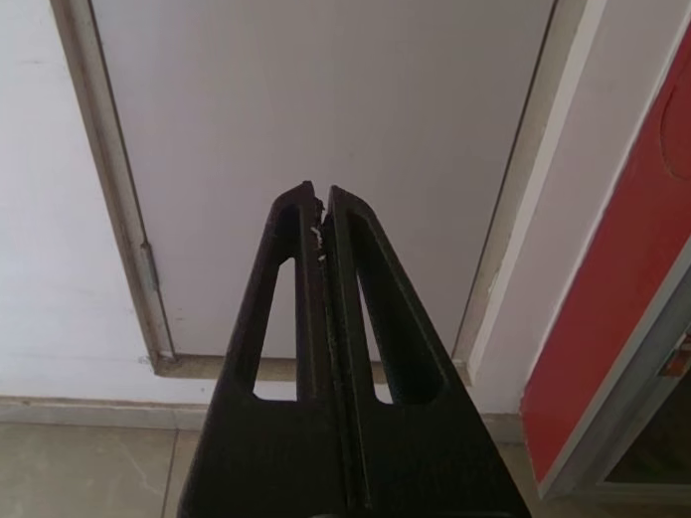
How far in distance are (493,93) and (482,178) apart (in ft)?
0.427

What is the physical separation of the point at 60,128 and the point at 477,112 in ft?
1.685

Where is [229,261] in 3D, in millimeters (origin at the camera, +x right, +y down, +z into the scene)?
(-176, 3, 997)

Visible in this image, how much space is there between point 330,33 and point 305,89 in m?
0.078

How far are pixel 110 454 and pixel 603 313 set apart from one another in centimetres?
90.6

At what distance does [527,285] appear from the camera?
1.002 metres

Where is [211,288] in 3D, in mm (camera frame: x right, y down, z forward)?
(-214, 46, 1045)

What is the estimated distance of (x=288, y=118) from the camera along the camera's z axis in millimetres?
810

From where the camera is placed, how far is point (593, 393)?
92.4 centimetres

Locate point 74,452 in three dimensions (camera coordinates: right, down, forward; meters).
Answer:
(-0.523, 0.375, 1.237)

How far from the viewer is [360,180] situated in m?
0.881

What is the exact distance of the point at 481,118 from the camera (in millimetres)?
823

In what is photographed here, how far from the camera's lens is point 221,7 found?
70.3 centimetres

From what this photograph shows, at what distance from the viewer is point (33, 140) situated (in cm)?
78.8

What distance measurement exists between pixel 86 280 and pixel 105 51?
0.389 metres

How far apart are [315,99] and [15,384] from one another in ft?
2.744

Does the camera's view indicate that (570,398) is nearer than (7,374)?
Yes

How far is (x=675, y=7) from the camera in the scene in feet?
2.286

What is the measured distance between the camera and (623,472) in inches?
42.12

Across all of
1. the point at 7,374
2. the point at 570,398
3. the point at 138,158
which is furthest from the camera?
the point at 7,374

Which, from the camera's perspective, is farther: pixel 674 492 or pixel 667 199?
pixel 674 492

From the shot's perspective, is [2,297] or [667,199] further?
[2,297]

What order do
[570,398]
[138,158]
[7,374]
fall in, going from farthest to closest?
[7,374] > [570,398] > [138,158]
